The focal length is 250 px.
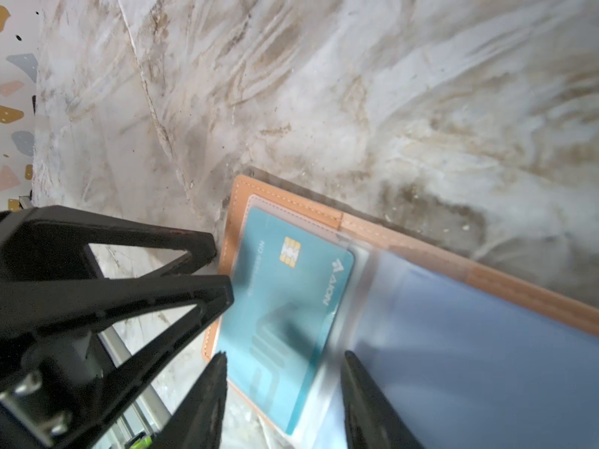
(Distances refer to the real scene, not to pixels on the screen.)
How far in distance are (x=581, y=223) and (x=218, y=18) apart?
175 millimetres

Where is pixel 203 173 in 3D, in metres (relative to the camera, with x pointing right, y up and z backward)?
(-0.059, 0.029, -0.150)

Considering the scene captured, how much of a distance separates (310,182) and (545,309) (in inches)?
3.27

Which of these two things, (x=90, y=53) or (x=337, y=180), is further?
(x=90, y=53)

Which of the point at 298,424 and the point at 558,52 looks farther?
the point at 298,424

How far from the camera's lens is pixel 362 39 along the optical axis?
0.320 feet

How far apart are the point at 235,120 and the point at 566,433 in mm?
160

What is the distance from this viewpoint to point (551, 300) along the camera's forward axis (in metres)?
0.072

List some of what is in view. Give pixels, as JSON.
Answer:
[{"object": "clear sleeve", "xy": [493, 350]}]

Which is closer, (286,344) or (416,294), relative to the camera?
(416,294)

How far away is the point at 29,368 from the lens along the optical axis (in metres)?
0.068

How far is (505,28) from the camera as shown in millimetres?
76

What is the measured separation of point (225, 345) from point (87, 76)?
0.285 meters

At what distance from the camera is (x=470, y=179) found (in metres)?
0.082

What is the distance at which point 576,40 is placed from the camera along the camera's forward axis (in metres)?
0.069

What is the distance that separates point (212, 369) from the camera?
81 millimetres

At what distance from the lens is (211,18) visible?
142 mm

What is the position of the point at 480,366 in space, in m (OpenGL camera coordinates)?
(0.053, -0.039, -0.077)
